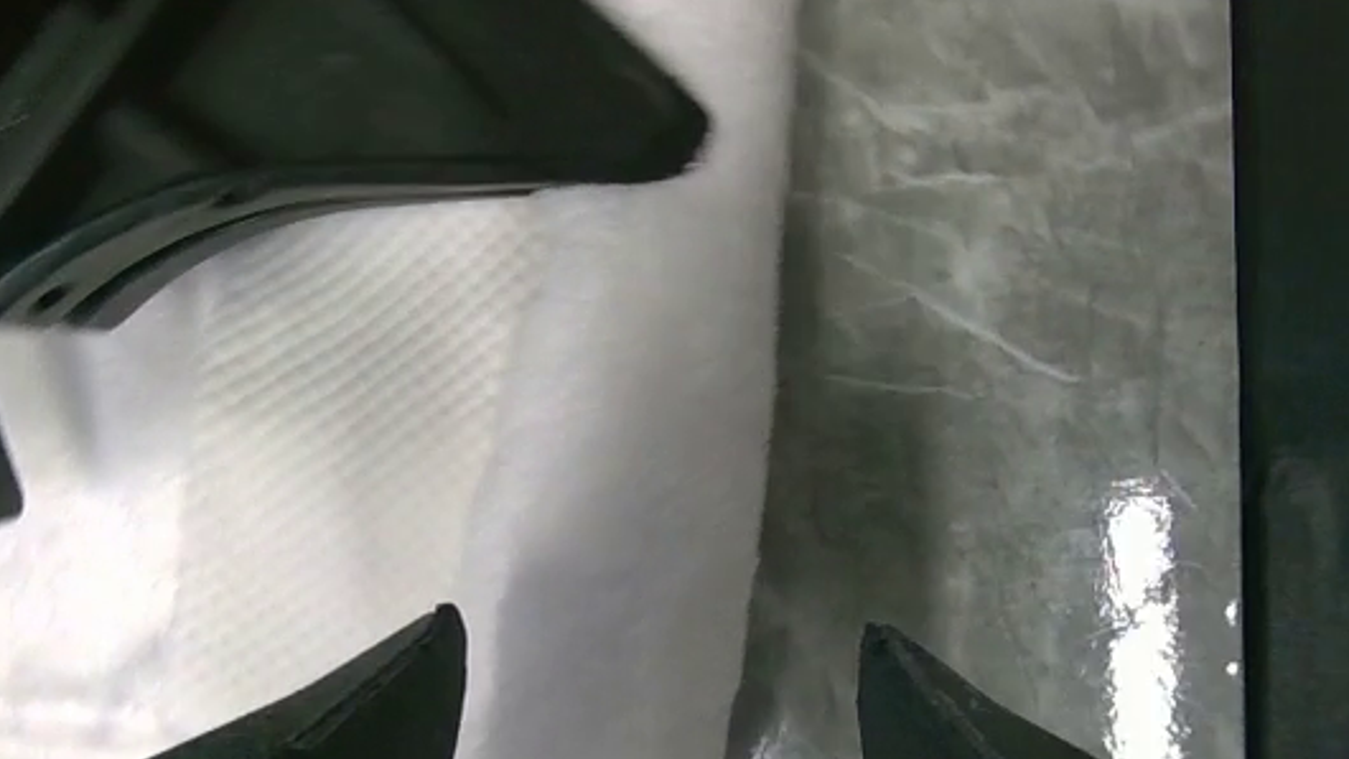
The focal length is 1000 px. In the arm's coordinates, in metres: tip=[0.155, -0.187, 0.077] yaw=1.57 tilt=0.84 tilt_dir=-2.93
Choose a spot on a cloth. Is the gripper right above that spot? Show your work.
Cloth: at (495, 408)
Going straight down, the gripper lands at: (714, 607)
Gap right in the image ≈ -0.045 m
Gap up in the image ≈ 0.037 m
Image right, in the arm's axes = (cos(yaw), sin(yaw)) = (cos(1.57), sin(1.57)) = (0.001, 1.000)
Image up, in the arm's axes = (-sin(yaw), cos(yaw)) = (-1.000, 0.001)
Move = gap right * image right + gap up * image up = -0.045 * (0.001, 1.000) + 0.037 * (-1.000, 0.001) = (-0.037, -0.045) m
New position = tip + move = (0.155, -0.187) + (-0.037, -0.045) = (0.118, -0.232) m
Distance to move = sqrt((-0.037)^2 + (-0.045)^2) = 0.058 m
Lined up (within 0.02 m)? 0.058 >= 0.02, so no
